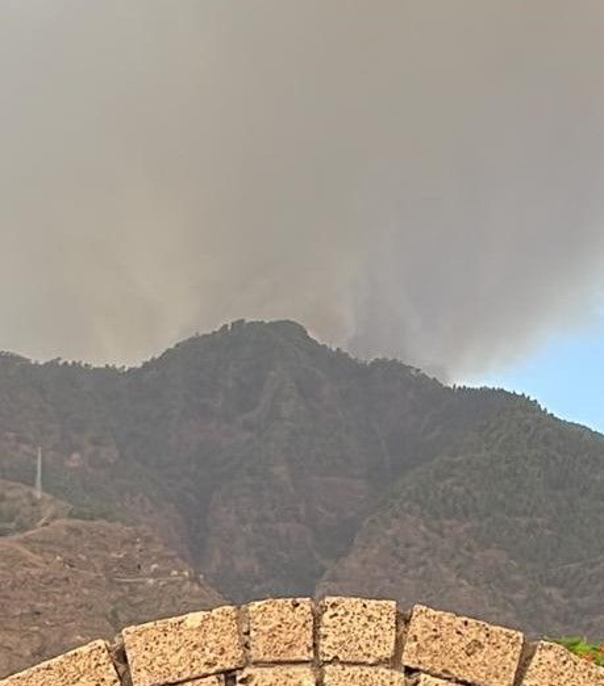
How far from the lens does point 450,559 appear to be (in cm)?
3740

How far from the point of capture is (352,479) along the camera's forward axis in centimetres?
4662

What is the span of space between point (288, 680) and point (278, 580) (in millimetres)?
36309

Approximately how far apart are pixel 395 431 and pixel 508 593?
14699 millimetres

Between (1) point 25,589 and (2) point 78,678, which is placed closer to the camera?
(2) point 78,678

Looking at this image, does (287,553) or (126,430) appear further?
(126,430)

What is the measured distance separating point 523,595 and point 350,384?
18.4 metres

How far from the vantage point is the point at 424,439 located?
49191mm

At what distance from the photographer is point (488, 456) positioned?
42664mm

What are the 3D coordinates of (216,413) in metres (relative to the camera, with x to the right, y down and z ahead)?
(-2.98, 2.46, 52.14)

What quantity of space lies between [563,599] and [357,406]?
17.1 m

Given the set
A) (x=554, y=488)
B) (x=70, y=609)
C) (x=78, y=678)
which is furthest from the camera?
(x=554, y=488)

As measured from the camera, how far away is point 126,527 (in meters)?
40.2

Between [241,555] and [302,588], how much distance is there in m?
3.89

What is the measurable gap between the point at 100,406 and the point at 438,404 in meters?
12.1

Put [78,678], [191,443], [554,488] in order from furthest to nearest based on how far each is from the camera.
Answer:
[191,443], [554,488], [78,678]

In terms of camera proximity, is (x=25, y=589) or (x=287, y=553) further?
(x=287, y=553)

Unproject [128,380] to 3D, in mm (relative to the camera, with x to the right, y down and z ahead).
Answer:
(-6442, 1402, 55477)

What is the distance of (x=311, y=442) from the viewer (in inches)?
1952

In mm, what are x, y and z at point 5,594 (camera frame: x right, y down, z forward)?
(-6361, 5420, 32121)

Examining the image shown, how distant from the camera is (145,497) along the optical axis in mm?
46784

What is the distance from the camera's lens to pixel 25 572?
33.8 meters

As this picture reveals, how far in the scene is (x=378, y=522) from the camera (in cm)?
4012
